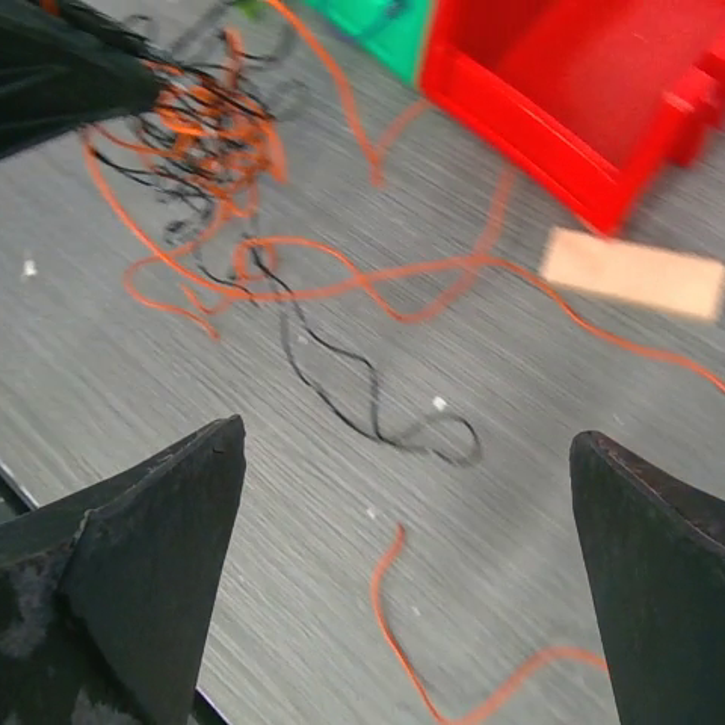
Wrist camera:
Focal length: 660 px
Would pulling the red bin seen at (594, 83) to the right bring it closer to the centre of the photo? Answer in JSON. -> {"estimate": "no"}
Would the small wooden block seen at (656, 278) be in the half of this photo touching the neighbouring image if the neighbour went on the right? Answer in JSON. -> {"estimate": "yes"}
